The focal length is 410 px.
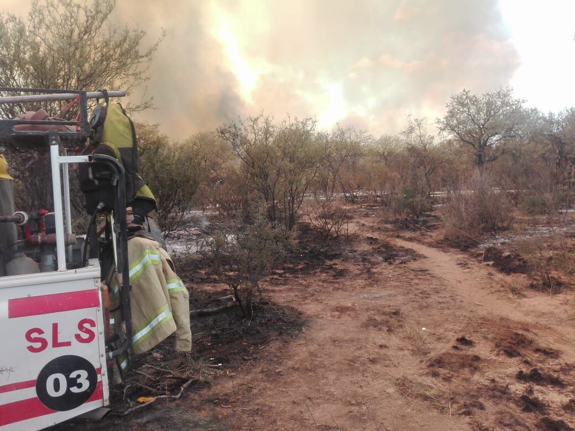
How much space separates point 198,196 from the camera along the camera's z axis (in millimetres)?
11930

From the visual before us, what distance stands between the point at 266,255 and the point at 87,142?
292 centimetres

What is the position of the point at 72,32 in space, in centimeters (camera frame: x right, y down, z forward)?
(-433, -368, 827)

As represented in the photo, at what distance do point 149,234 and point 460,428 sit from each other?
271 cm

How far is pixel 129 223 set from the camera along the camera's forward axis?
114 inches

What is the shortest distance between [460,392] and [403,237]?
8.35m

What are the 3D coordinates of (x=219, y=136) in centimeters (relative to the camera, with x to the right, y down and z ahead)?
(-194, -225, 1165)

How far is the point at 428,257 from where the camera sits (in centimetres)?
916

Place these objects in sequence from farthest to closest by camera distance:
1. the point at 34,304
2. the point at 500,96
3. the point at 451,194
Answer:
the point at 500,96, the point at 451,194, the point at 34,304

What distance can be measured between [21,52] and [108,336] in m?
7.33

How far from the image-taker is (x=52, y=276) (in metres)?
2.21

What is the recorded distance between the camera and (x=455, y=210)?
1152 cm

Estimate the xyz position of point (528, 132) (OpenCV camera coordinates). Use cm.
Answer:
(1280, -439, 2180)

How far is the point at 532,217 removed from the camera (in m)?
12.4

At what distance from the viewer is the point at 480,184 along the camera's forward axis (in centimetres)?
1123

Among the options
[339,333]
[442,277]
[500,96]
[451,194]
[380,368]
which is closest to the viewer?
[380,368]

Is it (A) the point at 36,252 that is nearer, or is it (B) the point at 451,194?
(A) the point at 36,252

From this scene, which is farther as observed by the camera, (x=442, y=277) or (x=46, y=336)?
(x=442, y=277)

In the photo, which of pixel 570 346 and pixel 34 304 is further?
pixel 570 346

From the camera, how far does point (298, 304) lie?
612 centimetres

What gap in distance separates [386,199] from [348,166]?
8.48m

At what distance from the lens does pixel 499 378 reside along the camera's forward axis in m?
3.78

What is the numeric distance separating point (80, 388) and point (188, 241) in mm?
7627
